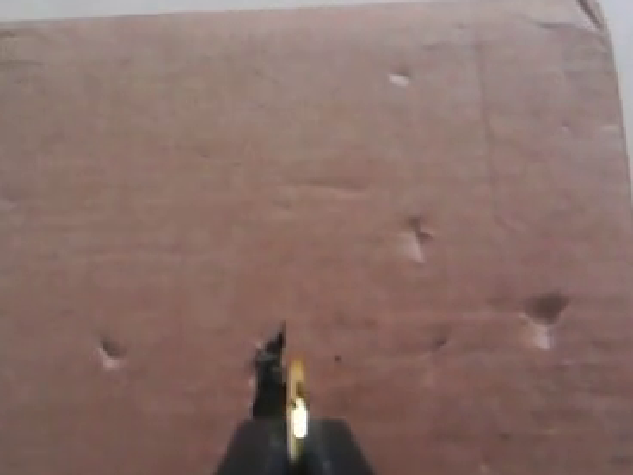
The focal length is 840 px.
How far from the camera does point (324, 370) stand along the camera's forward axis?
15.0 centimetres

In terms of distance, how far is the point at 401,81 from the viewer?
16.6 centimetres

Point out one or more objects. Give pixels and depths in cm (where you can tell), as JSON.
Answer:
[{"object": "box", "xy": [436, 226], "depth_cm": 15.6}, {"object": "coin", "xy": [296, 401]}]

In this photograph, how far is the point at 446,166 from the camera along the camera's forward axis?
0.159m

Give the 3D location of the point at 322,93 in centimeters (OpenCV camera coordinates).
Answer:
(0.1, -2.8, 16.7)

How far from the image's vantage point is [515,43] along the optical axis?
0.544ft

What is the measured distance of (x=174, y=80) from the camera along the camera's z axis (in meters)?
0.171

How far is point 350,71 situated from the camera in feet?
0.550

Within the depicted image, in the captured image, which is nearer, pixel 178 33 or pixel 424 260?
pixel 424 260

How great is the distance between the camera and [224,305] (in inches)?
6.12

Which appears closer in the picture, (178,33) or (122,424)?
(122,424)

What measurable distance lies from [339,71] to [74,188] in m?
0.057

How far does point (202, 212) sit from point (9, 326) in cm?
4.2

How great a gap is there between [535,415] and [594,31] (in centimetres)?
7.4

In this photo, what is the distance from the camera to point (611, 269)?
0.494ft

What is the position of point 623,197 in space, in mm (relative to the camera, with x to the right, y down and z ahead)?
(55, -7, 155)

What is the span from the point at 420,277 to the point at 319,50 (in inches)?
2.00
